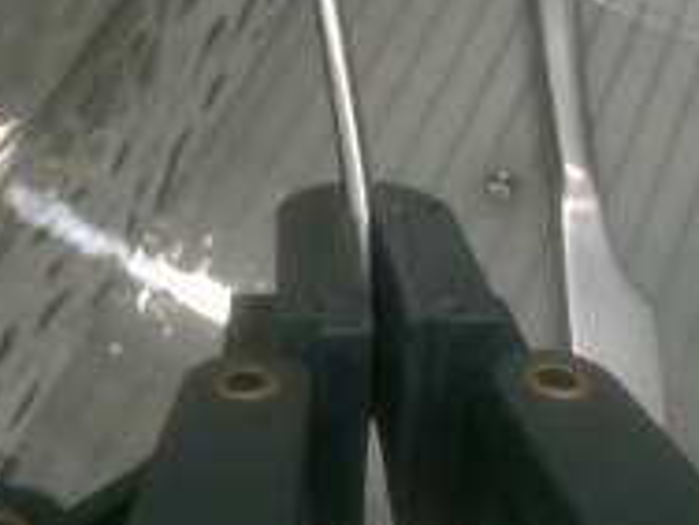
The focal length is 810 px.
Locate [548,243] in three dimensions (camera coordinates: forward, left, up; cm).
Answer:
(21.0, -5.0, 0.5)

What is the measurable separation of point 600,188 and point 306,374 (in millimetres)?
159

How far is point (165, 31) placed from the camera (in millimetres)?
210

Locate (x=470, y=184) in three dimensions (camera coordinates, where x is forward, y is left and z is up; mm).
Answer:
(213, -31, 21)

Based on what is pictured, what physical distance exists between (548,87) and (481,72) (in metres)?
0.02

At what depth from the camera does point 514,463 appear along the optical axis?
0.219 ft

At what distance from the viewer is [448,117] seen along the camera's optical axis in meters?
0.22

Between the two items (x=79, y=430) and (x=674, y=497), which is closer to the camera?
(x=674, y=497)

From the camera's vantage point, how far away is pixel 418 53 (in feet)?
0.73

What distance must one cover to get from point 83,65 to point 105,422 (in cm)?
8.6

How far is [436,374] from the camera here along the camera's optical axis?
7.6 cm

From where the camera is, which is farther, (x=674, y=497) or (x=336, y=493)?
(x=336, y=493)

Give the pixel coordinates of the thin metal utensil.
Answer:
(325, 9)

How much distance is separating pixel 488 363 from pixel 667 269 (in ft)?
0.49

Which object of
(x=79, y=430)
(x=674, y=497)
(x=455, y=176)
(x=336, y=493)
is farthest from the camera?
(x=455, y=176)

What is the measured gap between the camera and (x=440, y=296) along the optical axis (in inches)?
3.08

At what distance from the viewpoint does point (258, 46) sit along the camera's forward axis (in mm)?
220

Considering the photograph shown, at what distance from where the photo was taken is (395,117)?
21.8cm
